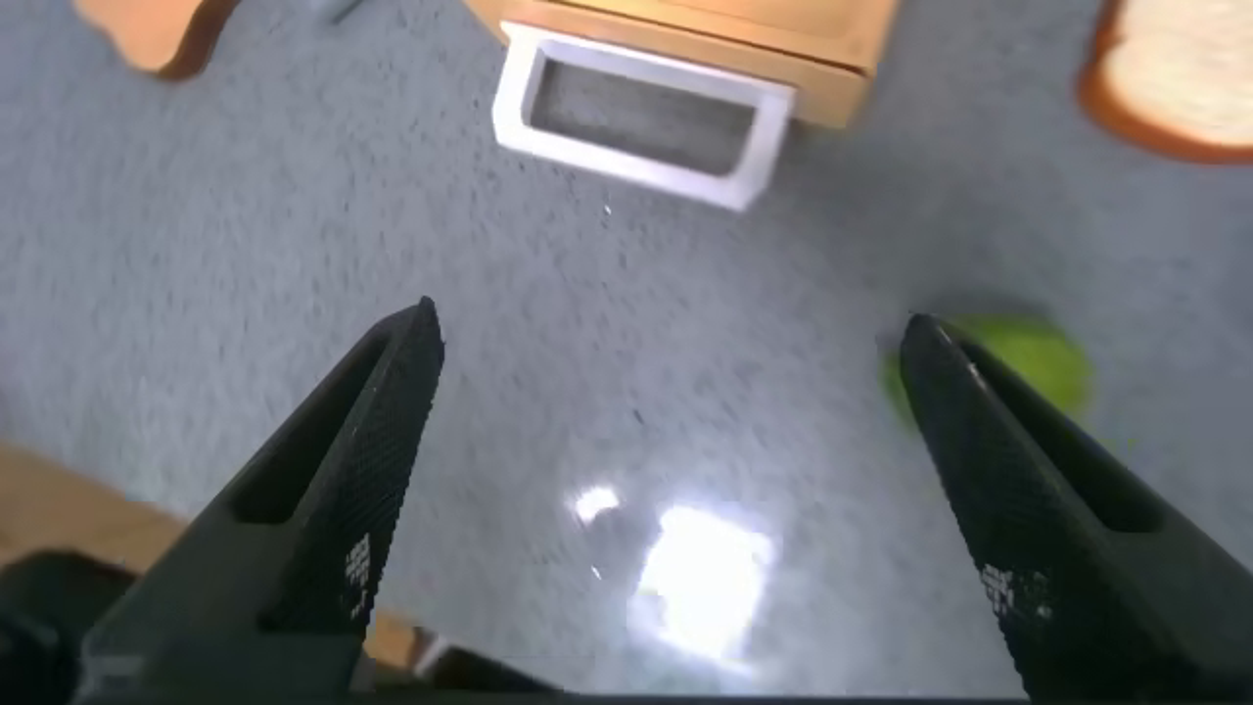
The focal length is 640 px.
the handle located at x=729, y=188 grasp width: 5.8 centimetres
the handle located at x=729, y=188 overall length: 14.5 centimetres
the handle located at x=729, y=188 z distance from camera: 30.4 centimetres
